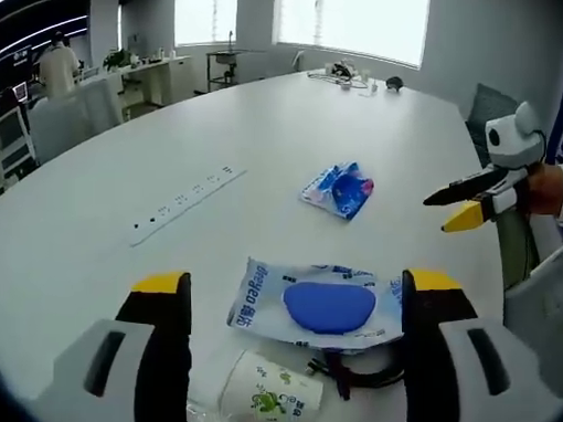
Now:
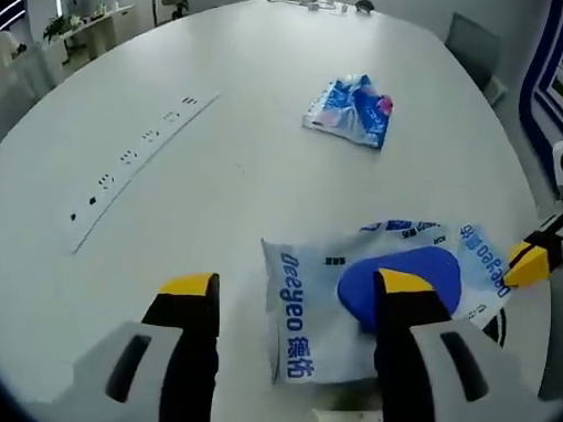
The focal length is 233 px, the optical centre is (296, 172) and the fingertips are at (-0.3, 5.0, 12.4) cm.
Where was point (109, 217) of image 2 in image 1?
[157, 237]
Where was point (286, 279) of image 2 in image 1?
[254, 277]
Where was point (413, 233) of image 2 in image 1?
[350, 276]
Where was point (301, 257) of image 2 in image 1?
[270, 271]
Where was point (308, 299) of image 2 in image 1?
[263, 291]
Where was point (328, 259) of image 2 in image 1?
[285, 276]
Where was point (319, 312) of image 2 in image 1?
[267, 299]
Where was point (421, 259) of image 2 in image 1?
[348, 291]
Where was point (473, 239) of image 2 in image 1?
[398, 289]
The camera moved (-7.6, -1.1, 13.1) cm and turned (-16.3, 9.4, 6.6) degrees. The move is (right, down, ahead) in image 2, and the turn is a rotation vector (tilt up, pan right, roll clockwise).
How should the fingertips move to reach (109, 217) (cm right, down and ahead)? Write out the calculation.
Match in image 1: (157, 237)
Lens distortion: too large to triangulate
Depth ≈ 17.6 cm
Right of the camera ≈ -18.9 cm
Down from the camera ≈ 4.5 cm
Offset = (right, down, depth) - fingertips = (-18.9, 4.5, 17.6) - (-0.3, 5.0, 12.4) = (-18.6, -0.5, 5.2) cm
Would the fingertips close on that exact spot? no
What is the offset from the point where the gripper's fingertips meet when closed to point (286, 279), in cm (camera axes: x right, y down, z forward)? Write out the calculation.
Match in image 1: (254, 277)
Lens distortion: too large to triangulate
Depth ≈ 14.3 cm
Right of the camera ≈ -0.7 cm
Down from the camera ≈ 7.1 cm
Offset = (right, down, depth) - fingertips = (-0.7, 7.1, 14.3) - (-0.3, 5.0, 12.4) = (-0.4, 2.1, 1.9) cm
Would the fingertips close on that exact spot? no
